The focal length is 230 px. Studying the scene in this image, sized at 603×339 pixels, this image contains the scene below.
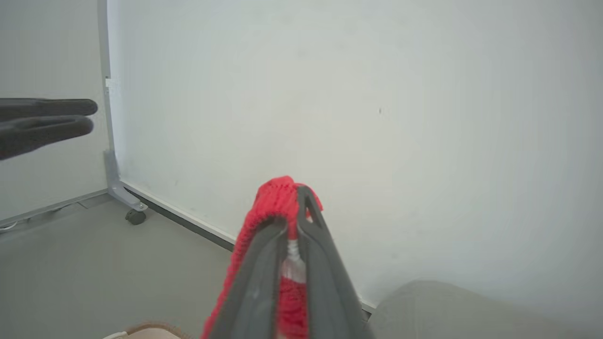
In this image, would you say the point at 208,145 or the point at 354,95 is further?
the point at 208,145

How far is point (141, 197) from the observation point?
3.052 ft

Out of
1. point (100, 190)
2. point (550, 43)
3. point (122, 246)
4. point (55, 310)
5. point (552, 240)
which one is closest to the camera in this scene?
point (550, 43)

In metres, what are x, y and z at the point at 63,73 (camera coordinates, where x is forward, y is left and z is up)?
(0.654, 0.726, 0.351)

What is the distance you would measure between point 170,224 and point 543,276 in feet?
3.685

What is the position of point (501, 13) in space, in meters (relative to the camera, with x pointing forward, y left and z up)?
(0.376, -0.350, 0.308)

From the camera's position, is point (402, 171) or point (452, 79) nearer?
point (452, 79)

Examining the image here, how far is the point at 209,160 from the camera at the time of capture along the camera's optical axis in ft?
2.450

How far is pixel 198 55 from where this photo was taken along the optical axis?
0.648m

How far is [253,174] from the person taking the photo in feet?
2.274

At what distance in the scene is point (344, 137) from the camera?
1.817ft

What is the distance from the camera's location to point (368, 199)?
57.5cm

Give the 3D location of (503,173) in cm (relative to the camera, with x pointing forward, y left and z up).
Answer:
(44.6, -40.5, 2.9)

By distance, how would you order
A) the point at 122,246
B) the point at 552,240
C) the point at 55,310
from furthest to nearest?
the point at 122,246
the point at 55,310
the point at 552,240

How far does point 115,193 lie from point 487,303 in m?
1.172

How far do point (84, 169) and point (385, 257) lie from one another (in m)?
1.051

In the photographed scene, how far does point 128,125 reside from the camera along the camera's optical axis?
857 millimetres

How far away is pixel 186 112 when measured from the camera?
72.7 cm

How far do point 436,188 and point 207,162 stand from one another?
662 mm

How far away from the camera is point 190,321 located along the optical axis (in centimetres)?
59.6

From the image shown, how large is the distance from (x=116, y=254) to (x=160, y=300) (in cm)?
24.3

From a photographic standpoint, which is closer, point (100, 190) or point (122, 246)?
point (122, 246)

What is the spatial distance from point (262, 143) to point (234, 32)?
0.961ft
